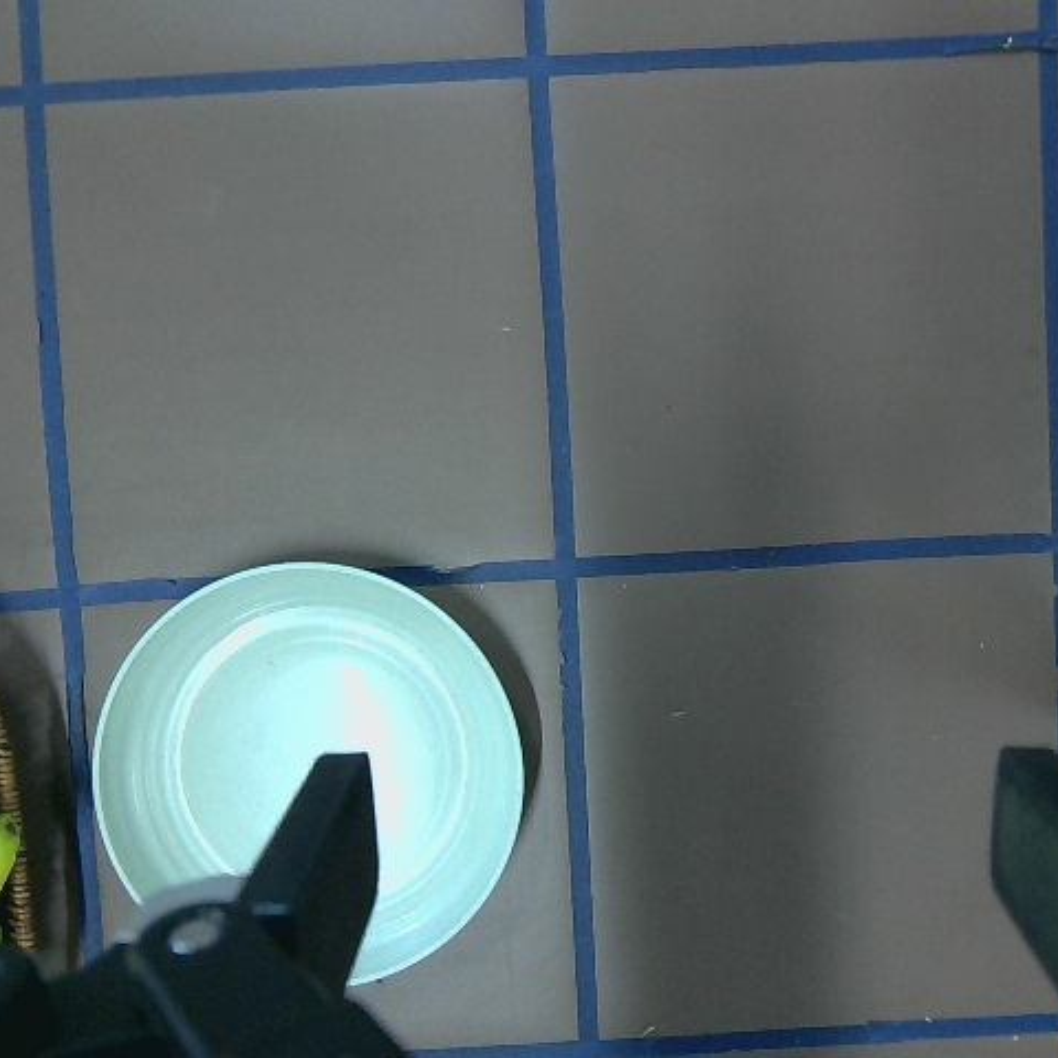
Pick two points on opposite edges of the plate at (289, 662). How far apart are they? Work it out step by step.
Actual size ~ 19.7 cm
Opposite edges: (114, 684), (514, 835)
Size in the image = sqrt((514 - 114)**2 + (835 - 684)**2) = 428 px
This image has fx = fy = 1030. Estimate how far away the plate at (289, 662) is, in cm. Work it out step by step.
Depth = focal length * actual size / size in the image = 1030 * 19.7 / 428 = 47.4 cm
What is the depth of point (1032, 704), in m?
0.50
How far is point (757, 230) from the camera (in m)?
0.49
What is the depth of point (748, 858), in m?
0.50
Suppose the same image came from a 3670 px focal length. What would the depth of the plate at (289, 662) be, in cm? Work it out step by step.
Depth = focal length * actual size / size in the image = 3670 * 19.7 / 428 = 168.9 cm
